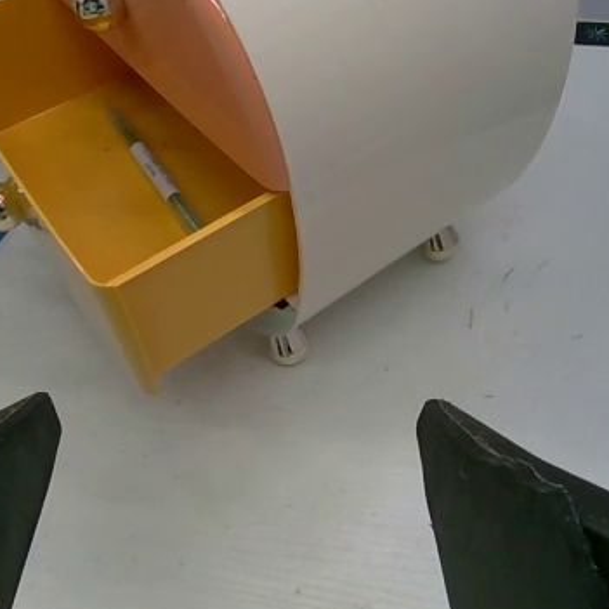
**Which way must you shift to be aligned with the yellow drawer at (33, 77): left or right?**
Left.

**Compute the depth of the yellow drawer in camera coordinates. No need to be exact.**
16 inches.

